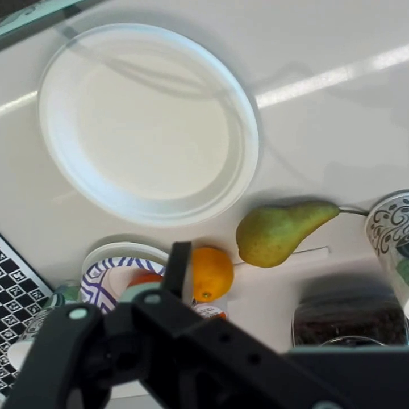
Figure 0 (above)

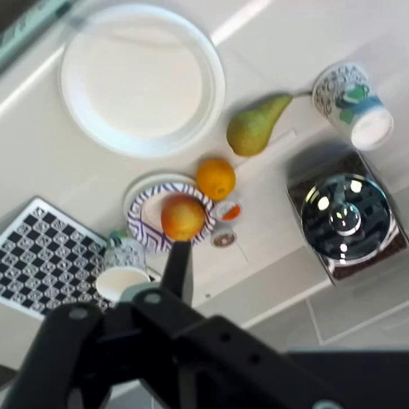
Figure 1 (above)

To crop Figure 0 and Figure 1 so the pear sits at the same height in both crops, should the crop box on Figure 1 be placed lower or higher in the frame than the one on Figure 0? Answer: higher
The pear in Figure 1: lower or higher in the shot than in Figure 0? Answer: higher
